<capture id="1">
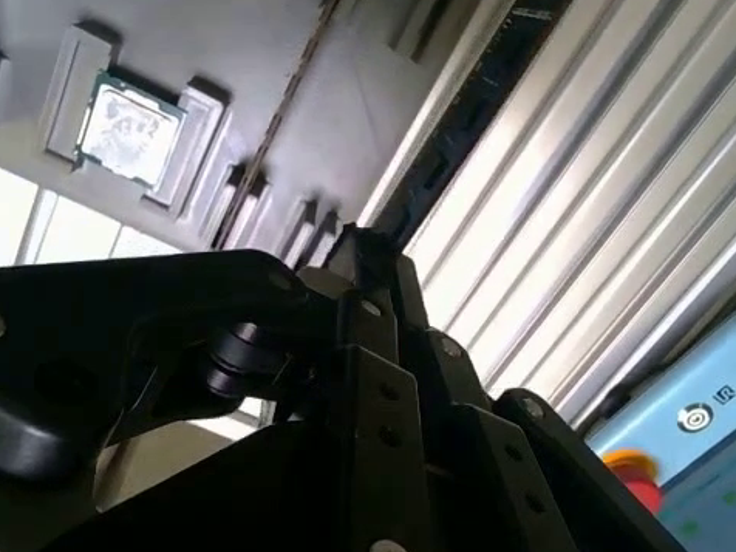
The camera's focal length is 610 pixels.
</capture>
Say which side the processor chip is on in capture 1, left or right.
left
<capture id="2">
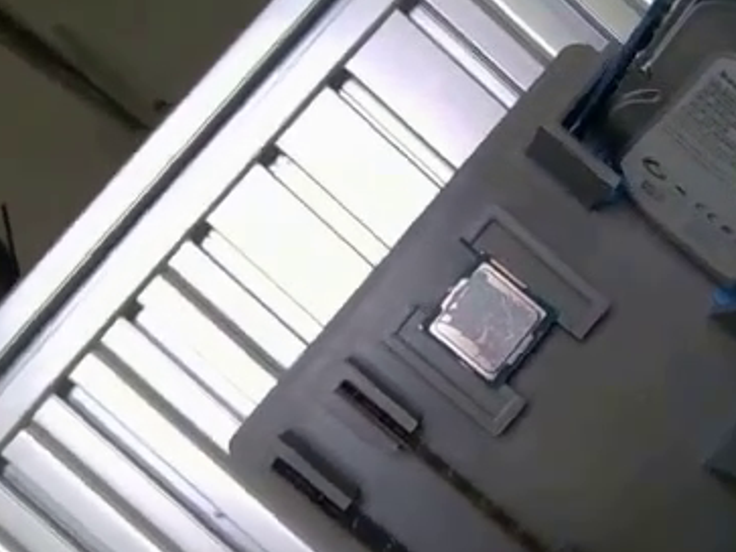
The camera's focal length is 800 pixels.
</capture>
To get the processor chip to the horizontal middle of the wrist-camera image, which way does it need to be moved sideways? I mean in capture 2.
left
